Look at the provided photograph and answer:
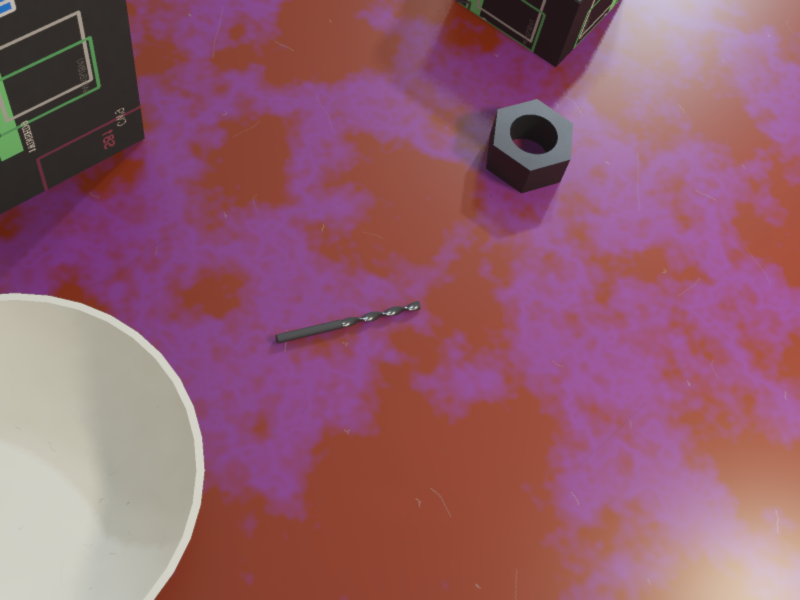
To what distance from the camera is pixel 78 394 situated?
0.46m

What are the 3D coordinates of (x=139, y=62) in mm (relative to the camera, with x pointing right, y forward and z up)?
(-132, 555, 121)

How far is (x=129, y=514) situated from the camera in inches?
17.33

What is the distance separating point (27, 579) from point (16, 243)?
0.16 meters

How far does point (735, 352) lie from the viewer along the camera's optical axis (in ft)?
1.70

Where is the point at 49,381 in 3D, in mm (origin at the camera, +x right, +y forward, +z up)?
(-148, 461, -34)

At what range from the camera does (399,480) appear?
46.8 cm

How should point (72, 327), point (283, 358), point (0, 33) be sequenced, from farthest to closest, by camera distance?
point (283, 358) > point (72, 327) > point (0, 33)

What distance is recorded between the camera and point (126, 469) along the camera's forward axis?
449 mm

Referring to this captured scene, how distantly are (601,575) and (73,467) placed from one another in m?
0.22

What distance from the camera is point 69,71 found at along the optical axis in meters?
0.46

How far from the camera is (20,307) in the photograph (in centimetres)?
45.0

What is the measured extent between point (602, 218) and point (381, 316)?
0.13m

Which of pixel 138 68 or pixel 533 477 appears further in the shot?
pixel 138 68

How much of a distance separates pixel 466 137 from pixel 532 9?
7.7 cm

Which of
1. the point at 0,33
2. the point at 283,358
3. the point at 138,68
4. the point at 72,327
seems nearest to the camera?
the point at 0,33

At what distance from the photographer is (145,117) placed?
21.26 inches

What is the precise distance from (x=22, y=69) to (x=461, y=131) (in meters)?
0.22

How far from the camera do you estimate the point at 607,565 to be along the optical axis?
0.46m

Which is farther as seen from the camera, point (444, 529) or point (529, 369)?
point (529, 369)

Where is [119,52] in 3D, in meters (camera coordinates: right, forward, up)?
(-0.121, 0.472, 0.107)

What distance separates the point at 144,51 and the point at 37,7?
5.50 inches

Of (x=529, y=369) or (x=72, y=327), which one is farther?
(x=529, y=369)
